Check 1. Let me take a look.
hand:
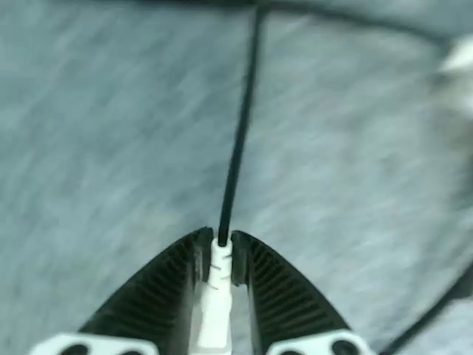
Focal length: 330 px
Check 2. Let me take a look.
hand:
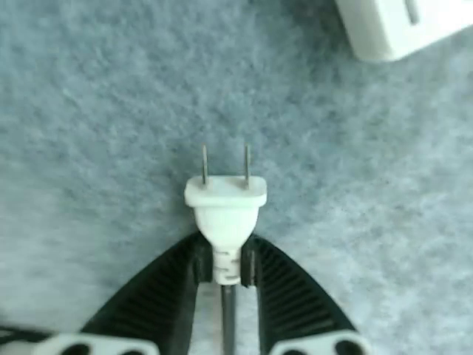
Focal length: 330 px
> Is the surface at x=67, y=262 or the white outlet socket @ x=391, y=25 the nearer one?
The white outlet socket @ x=391, y=25, I think.
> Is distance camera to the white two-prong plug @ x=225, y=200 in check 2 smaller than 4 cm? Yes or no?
no
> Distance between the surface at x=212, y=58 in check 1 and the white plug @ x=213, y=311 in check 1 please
The distance is about 9.1 cm.
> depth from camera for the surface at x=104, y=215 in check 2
About 12.0 cm from the camera.
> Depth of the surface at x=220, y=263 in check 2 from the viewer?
Roughly 11.6 cm from the viewpoint.
